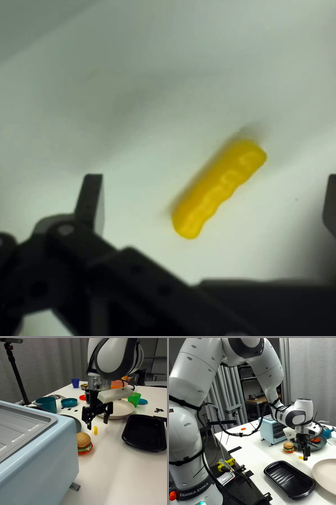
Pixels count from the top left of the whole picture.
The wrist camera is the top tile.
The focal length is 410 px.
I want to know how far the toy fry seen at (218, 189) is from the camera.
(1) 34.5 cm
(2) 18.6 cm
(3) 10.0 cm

(2) 18.6 cm

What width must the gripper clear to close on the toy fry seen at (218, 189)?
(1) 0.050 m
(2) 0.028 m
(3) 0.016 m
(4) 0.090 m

(3) 0.016 m

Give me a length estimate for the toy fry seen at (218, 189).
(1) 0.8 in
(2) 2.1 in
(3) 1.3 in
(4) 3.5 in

(2) 2.1 in

